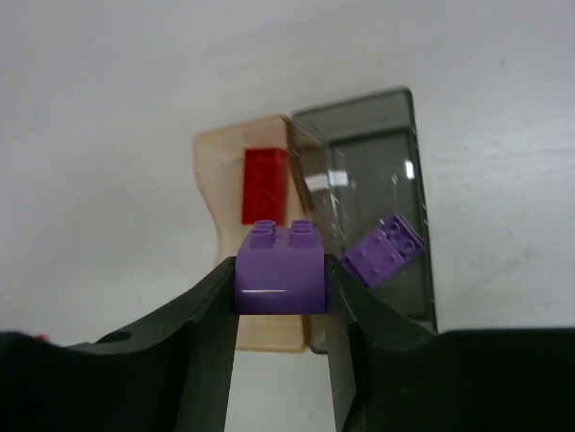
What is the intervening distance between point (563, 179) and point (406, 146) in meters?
0.105

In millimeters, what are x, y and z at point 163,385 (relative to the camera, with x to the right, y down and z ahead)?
(-21, 28, 63)

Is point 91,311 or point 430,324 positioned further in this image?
point 91,311

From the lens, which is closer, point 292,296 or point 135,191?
point 292,296

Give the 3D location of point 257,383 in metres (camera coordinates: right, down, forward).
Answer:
(-0.026, 0.147, 0.328)

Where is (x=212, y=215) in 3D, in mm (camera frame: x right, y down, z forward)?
(-70, 0, 354)

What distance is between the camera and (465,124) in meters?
0.267

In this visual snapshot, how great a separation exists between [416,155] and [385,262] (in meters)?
0.084

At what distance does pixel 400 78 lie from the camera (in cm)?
28.7

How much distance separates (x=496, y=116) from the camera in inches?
10.19

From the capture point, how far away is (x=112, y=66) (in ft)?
1.365

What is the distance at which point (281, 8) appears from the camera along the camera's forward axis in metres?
0.333

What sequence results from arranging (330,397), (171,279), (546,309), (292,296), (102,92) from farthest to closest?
(102,92)
(171,279)
(330,397)
(546,309)
(292,296)

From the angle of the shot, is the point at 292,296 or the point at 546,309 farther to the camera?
the point at 546,309

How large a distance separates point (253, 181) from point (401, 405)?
270mm

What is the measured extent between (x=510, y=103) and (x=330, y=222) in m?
0.153

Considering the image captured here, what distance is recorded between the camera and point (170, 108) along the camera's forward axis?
14.95 inches

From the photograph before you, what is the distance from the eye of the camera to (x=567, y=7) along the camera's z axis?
244 mm

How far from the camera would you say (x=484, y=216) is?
0.260m

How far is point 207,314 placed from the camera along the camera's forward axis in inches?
3.65

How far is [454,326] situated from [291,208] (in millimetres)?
153

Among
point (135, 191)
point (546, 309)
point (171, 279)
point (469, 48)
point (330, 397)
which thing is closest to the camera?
point (546, 309)

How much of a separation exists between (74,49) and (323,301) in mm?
469
